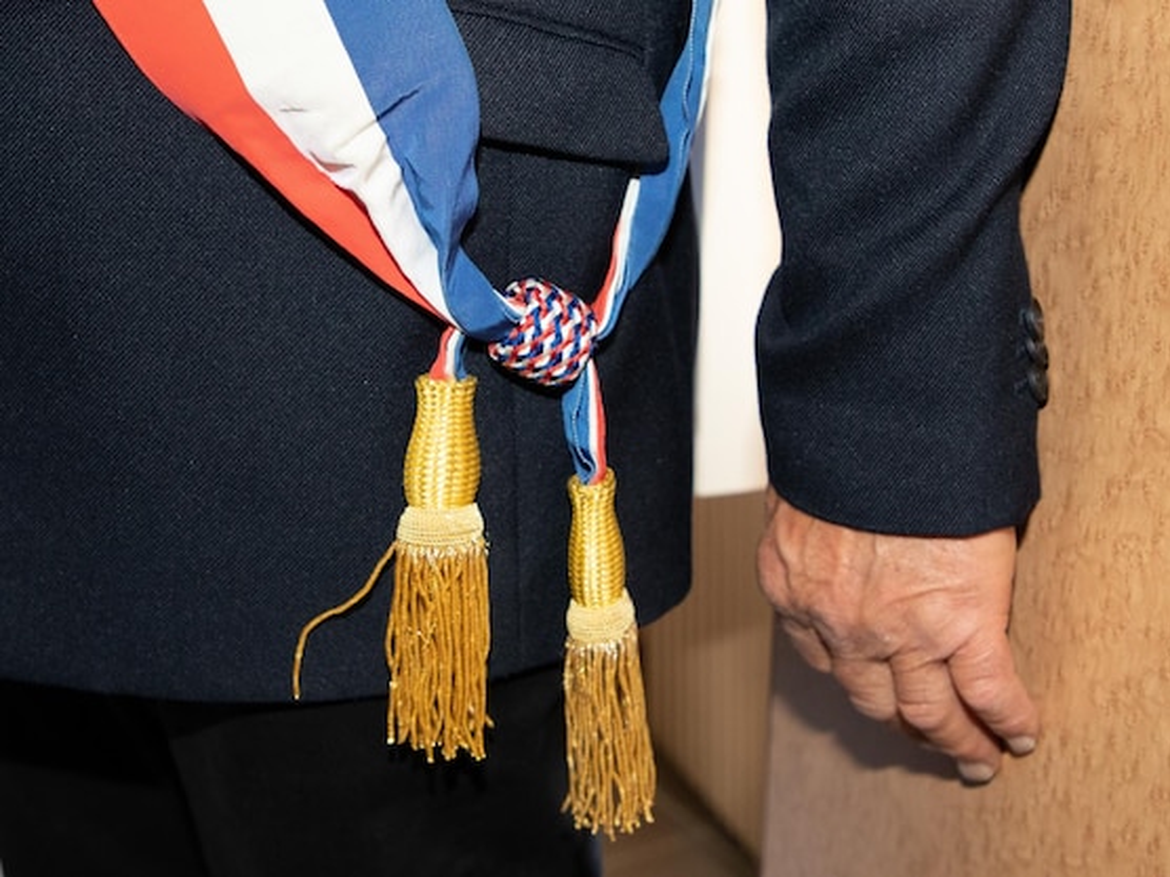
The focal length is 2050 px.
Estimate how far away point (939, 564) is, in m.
0.839
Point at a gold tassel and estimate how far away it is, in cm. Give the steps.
Position in the image: (436, 581)
Opposite edges: (428, 758), (445, 383)
Size in pixels = √((445 - 428)² + (758 - 383)²) = 375 px
Real size ≈ 14.6 cm
Distance = focal length × real size / size in pixels = 2050 × 14.6 / 375 = 79.8 cm
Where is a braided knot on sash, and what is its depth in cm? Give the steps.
Position in the image: (548, 335)
Opposite edges: (541, 280), (550, 385)
Size in pixels = √((550 - 541)² + (385 - 280)²) = 105 px
Real size ≈ 4.1 cm
Distance = focal length × real size / size in pixels = 2050 × 4.1 / 105 = 80.0 cm
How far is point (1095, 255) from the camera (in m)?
0.845
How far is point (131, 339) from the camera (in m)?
0.779
